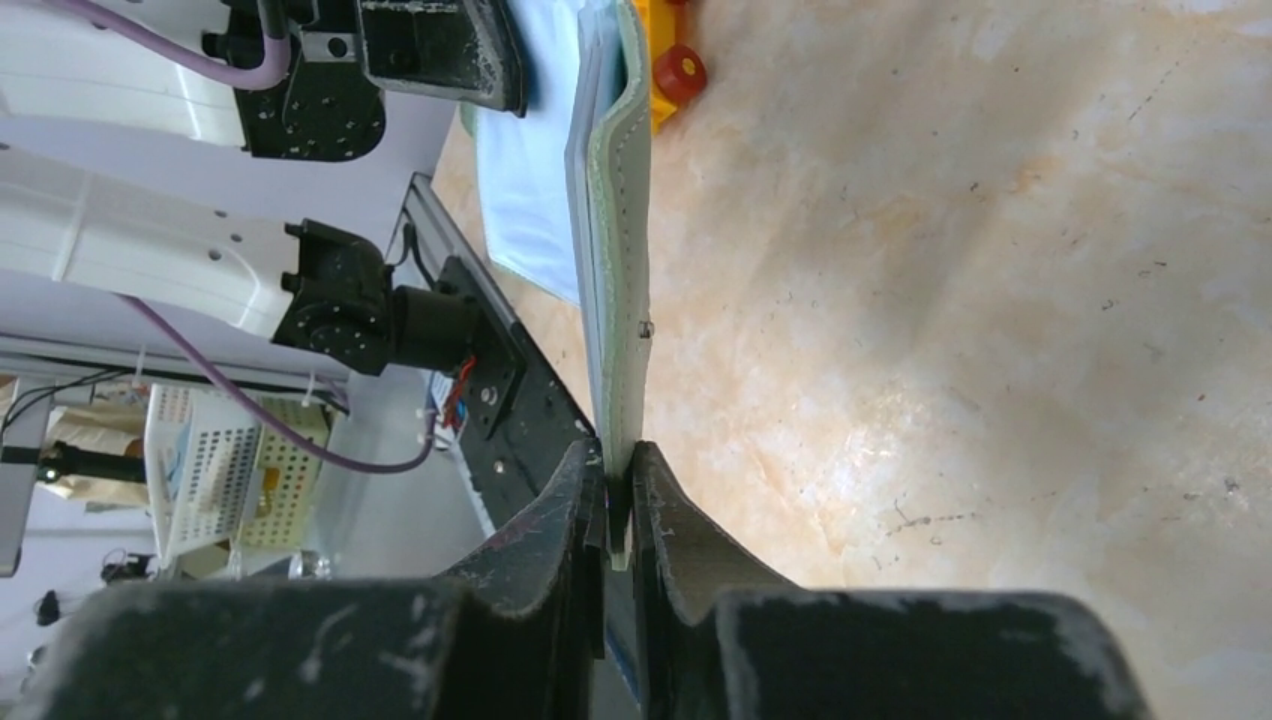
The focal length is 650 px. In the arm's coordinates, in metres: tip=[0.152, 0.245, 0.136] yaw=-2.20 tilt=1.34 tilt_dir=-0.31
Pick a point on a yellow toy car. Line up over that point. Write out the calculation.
Yellow toy car: pixel (677, 63)
Spot straight below the gripper: (911, 494)
Error right in the picture: about -0.081 m
Error up in the picture: about 0.225 m
Picture right, in the arm's axes = (cos(yaw), sin(yaw)) = (cos(-2.20), sin(-2.20)) = (-0.589, -0.808)
Picture up, in the arm's axes = (-sin(yaw), cos(yaw)) = (0.808, -0.589)
Move = error right * picture right + error up * picture up = -0.081 * (-0.589, -0.808) + 0.225 * (0.808, -0.589) = (0.230, -0.067) m
Target = tip + move = (0.152, 0.245) + (0.230, -0.067) = (0.382, 0.178) m
Length of the move = sqrt(0.230^2 + (-0.067)^2) = 0.240 m
Lined up to begin with (within 0.02 m)? 0.240 >= 0.02, so no
